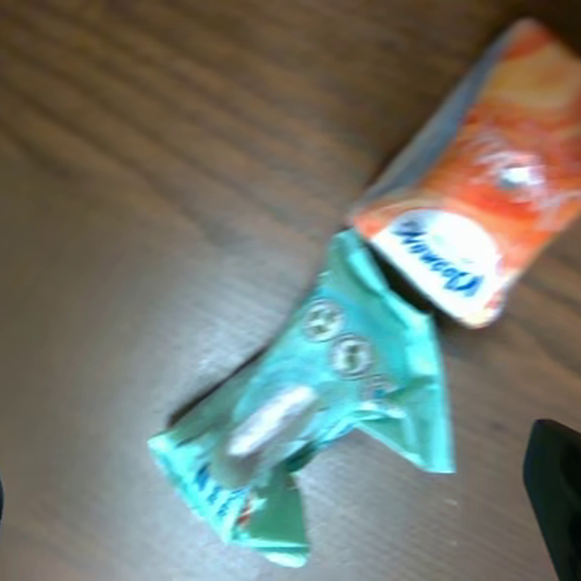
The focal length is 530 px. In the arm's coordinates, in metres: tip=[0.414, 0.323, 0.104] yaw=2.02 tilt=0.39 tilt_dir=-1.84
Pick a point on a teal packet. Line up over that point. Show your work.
Teal packet: pixel (344, 376)
Spot straight below the gripper: (317, 361)
Offset right in the image ≈ 0.009 m
Offset up in the image ≈ -0.003 m
Image right, in the arm's axes = (cos(yaw), sin(yaw)) = (cos(2.02), sin(2.02)) = (-0.434, 0.901)
Image up, in the arm's axes = (-sin(yaw), cos(yaw)) = (-0.901, -0.434)
Move = offset right · image right + offset up · image up = 0.009 · (-0.434, 0.901) + (-0.003) · (-0.901, -0.434) = (-0.001, 0.009) m
Goal = tip + move = (0.414, 0.323) + (-0.001, 0.009) = (0.413, 0.332) m
Length of the move = √((-0.001)² + 0.009²) = 0.009 m
Lined up before the move (within 0.02 m)? 0.009 < 0.02, so yes
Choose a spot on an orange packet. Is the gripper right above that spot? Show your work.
Orange packet: pixel (538, 139)
Spot straight below the gripper: (317, 361)
Offset right in the image ≈ 0.056 m
Offset up in the image ≈ 0.066 m
Image right, in the arm's axes = (cos(yaw), sin(yaw)) = (cos(2.02), sin(2.02)) = (-0.434, 0.901)
Image up, in the arm's axes = (-sin(yaw), cos(yaw)) = (-0.901, -0.434)
Move = offset right · image right + offset up · image up = 0.056 · (-0.434, 0.901) + 0.066 · (-0.901, -0.434) = (-0.084, 0.022) m
Goal = tip + move = (0.414, 0.323) + (-0.084, 0.022) = (0.330, 0.345) m
Length of the move = √((-0.084)² + 0.022²) = 0.087 m
Lined up (within 0.02 m)? 0.087 ≥ 0.02, so no
